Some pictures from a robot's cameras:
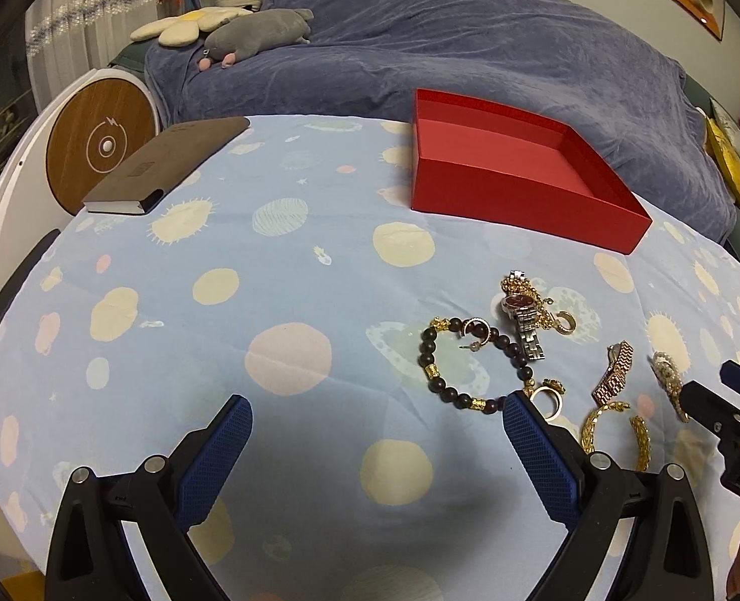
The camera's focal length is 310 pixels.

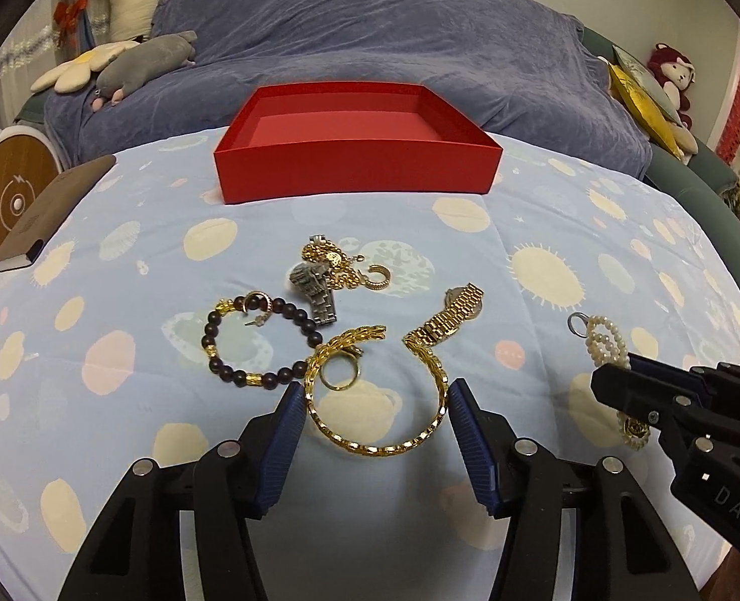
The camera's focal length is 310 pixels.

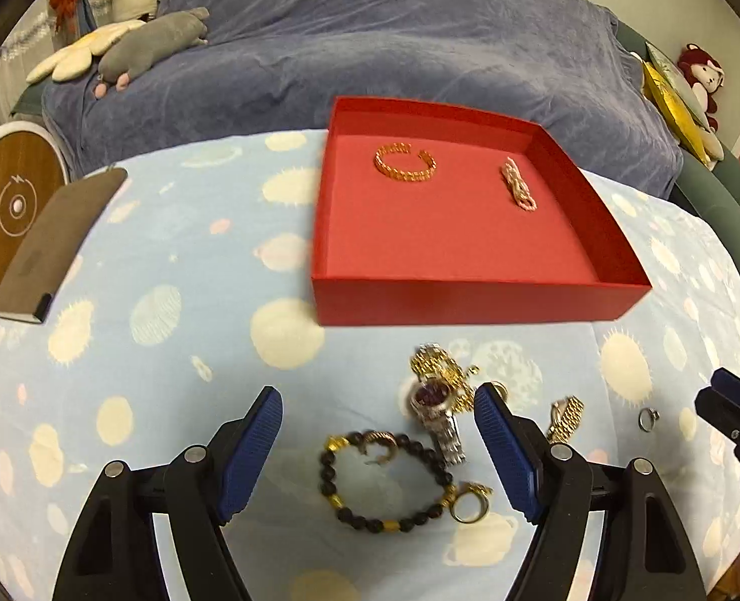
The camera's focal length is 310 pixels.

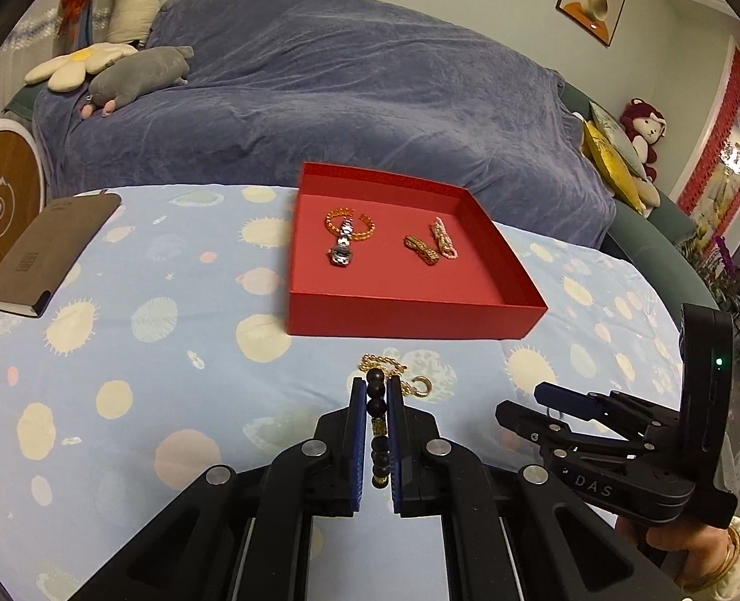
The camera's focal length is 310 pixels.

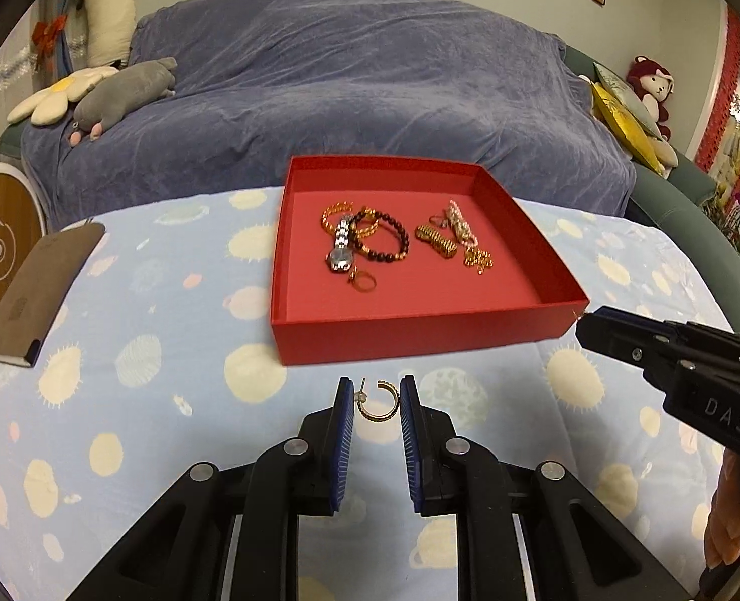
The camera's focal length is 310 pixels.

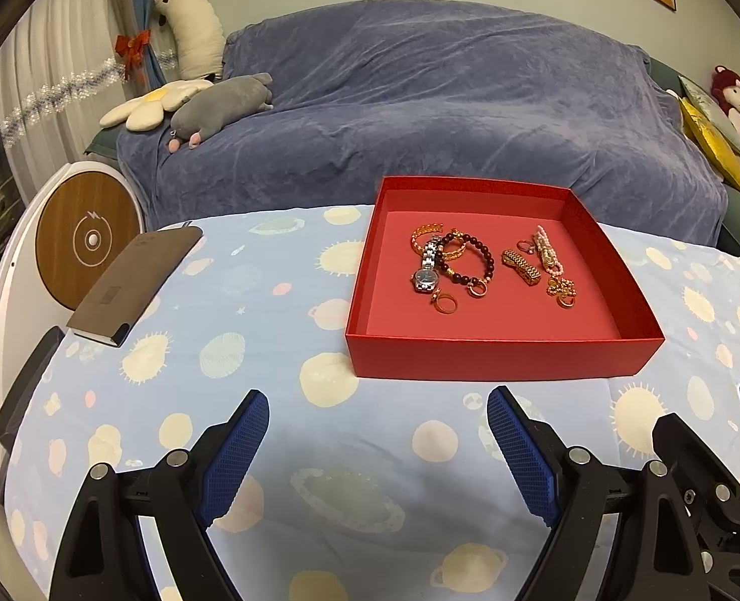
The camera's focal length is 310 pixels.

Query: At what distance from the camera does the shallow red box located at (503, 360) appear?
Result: 18.8 cm.
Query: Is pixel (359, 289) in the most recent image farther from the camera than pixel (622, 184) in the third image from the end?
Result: No.
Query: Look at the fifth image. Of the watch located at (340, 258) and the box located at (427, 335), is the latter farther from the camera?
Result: No.
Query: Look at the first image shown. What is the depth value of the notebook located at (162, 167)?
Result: 27.4 cm.
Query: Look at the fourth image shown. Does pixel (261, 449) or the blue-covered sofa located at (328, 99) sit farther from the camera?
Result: The blue-covered sofa located at (328, 99).
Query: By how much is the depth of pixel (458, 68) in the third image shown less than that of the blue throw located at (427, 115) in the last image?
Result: 15.3 cm.
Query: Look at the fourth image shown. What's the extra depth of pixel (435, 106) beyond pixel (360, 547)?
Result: 86.9 cm.
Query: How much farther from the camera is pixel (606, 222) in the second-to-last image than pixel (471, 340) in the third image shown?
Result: 24.5 cm.
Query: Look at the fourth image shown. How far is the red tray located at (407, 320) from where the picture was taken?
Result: 25.0 cm.
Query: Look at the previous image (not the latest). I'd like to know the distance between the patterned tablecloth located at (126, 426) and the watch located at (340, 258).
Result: 22.4 cm.
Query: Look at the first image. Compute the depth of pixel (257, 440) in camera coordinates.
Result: 13.5 cm.
